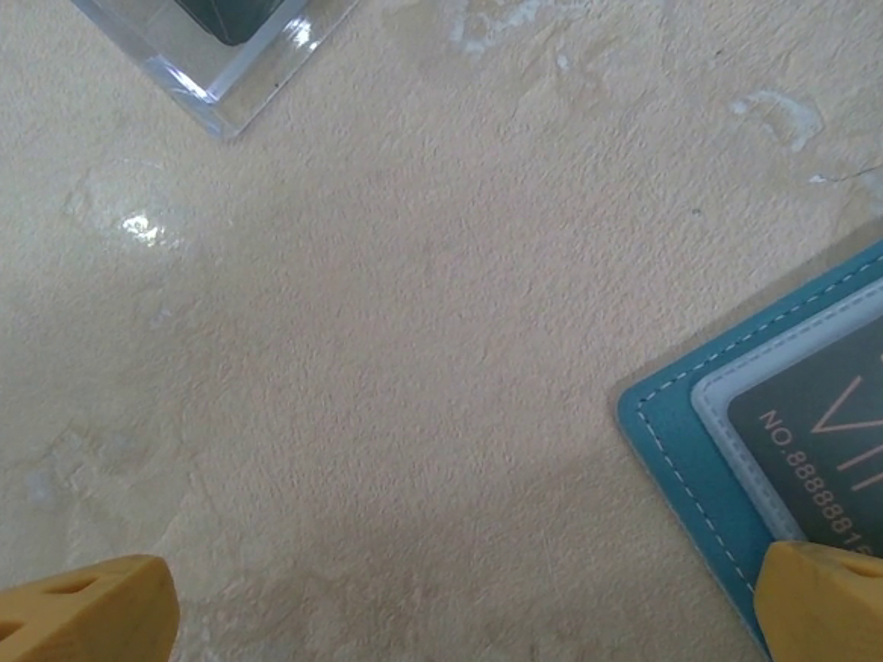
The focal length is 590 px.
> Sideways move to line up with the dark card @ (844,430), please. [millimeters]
right by 59 mm
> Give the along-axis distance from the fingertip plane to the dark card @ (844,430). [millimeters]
7 mm
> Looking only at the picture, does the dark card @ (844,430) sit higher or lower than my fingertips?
higher
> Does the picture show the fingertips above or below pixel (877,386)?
below
